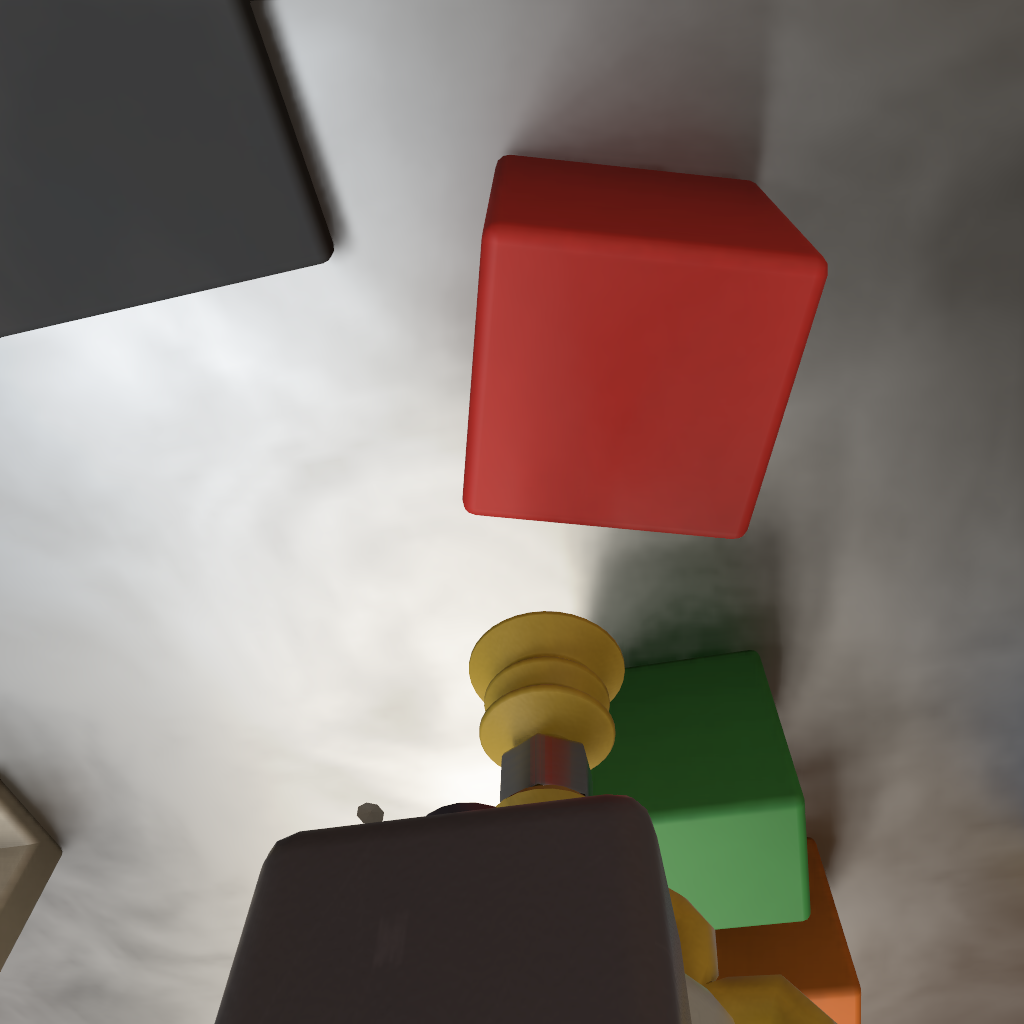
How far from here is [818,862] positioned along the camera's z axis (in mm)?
209

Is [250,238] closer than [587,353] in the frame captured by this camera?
No

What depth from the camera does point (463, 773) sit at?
0.206 m

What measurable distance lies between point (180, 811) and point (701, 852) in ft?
0.455

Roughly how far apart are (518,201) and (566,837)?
7.4 cm

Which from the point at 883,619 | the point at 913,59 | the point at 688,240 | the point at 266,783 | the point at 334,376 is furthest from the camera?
the point at 266,783

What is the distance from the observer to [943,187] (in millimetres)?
126

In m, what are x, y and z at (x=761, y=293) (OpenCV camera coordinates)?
(0.029, -0.025, 0.095)

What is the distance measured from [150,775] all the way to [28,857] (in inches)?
1.64

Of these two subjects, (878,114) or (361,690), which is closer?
(878,114)

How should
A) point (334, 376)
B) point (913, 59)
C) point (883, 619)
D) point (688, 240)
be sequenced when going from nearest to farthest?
point (688, 240)
point (913, 59)
point (334, 376)
point (883, 619)

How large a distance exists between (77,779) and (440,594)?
11.5 cm

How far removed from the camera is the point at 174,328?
0.142 metres

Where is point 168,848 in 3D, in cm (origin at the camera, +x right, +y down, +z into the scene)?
(-9.4, 9.2, 22.8)

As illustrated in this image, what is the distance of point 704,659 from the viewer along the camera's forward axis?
179mm

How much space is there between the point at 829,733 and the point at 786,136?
0.134m

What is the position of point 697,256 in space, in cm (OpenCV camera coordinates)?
(2.1, -2.9, 9.3)

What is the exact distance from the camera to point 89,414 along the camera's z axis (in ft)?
0.499

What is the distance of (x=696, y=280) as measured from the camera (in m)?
0.095

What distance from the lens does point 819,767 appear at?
0.201 metres

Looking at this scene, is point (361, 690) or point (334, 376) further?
point (361, 690)

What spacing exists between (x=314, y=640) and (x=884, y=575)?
12.1cm

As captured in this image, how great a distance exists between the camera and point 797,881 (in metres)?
0.160
